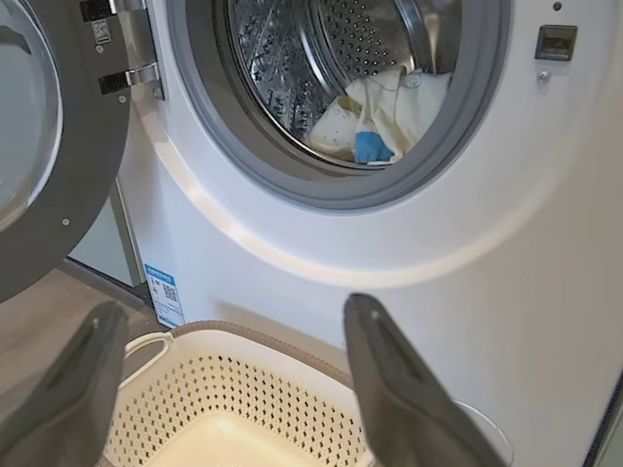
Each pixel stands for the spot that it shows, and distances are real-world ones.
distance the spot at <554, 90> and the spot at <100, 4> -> 40.5 centimeters
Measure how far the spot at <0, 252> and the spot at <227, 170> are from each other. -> 25.5 centimeters
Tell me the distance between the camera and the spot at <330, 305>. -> 57.9 centimeters
